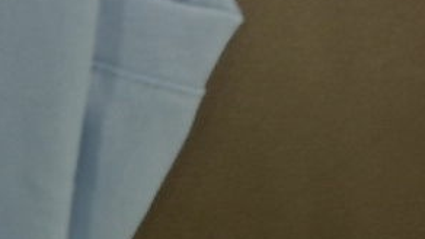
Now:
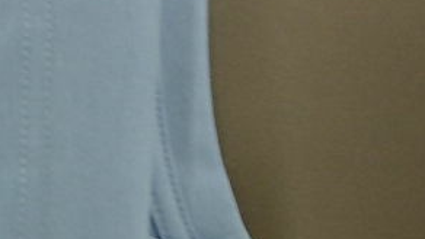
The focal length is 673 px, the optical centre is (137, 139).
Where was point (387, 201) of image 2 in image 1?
out of view
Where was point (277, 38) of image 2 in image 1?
out of view
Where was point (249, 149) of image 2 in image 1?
out of view
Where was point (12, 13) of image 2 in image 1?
out of view
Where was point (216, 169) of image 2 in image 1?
out of view
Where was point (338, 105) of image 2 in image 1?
out of view
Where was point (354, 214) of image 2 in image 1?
out of view
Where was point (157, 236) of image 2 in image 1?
out of view
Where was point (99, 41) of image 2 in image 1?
out of view
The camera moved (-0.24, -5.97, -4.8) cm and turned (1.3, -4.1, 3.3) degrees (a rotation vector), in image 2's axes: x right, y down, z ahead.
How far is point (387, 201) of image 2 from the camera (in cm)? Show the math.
In image 1: out of view, so can't triangulate
Estimated depth ~ 20.6 cm
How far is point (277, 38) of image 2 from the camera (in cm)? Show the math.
In image 1: out of view, so can't triangulate
Estimated depth ~ 20.3 cm
